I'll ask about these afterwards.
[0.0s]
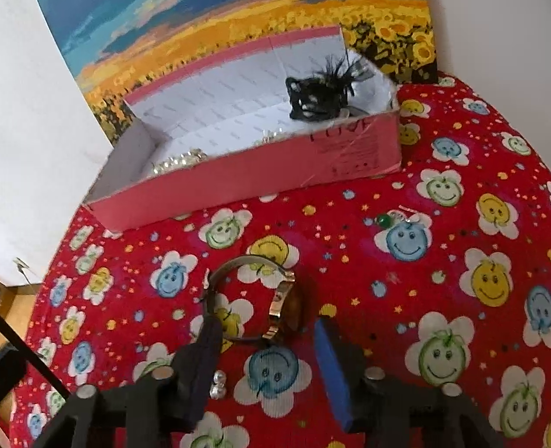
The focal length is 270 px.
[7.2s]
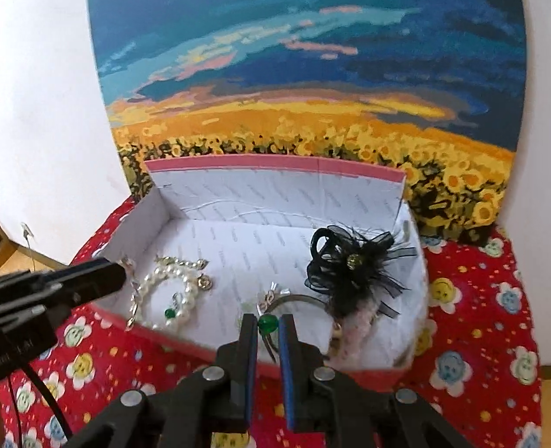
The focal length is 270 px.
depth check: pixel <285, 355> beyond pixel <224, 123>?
no
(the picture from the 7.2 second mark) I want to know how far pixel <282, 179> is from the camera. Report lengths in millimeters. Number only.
254
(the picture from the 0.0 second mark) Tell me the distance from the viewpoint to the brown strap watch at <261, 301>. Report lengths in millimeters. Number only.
151
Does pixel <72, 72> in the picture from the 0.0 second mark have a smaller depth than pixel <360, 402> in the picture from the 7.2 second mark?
no
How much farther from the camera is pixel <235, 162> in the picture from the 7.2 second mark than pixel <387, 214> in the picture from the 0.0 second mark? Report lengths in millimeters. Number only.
92
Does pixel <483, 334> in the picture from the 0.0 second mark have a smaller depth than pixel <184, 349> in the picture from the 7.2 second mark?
yes
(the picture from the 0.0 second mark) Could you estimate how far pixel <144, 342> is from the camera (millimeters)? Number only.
152
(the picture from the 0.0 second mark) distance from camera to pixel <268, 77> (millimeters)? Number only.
280
